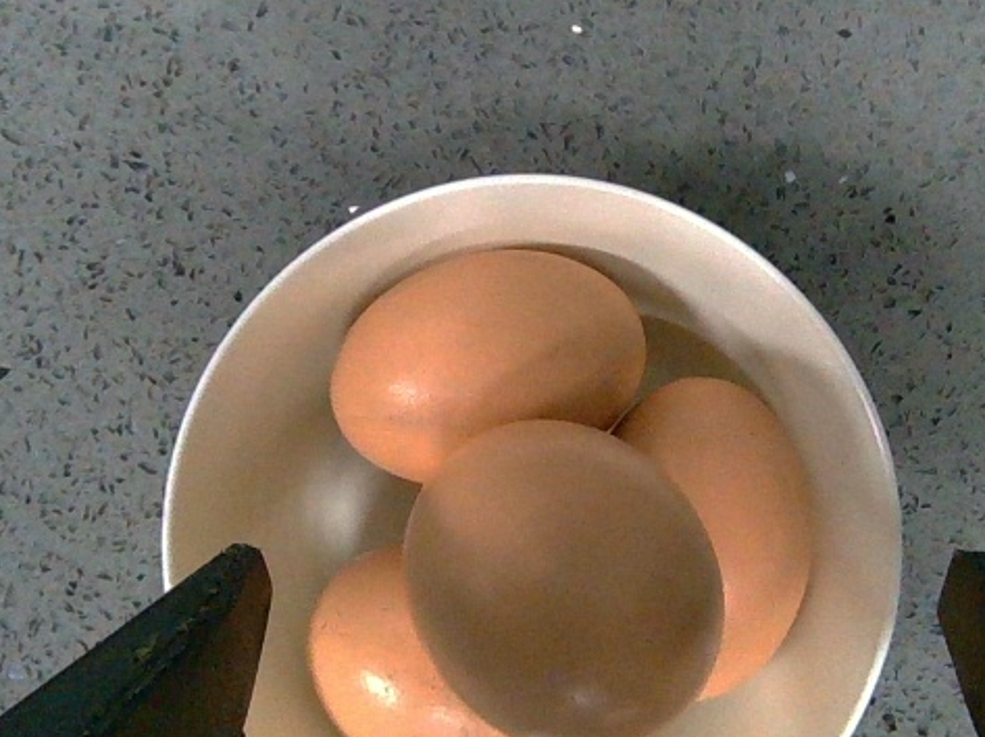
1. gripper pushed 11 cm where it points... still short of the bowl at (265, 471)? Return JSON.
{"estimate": false}
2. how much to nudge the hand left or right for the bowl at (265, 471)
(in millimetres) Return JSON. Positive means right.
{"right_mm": -55}
